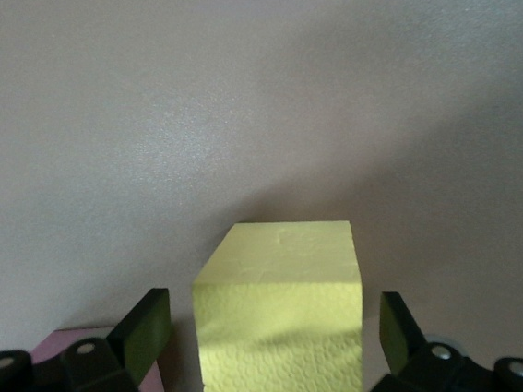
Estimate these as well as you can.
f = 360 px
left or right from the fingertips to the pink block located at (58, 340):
Left
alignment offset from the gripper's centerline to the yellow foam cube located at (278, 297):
0 in right, 1 in up
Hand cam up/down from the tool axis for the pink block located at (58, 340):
Down
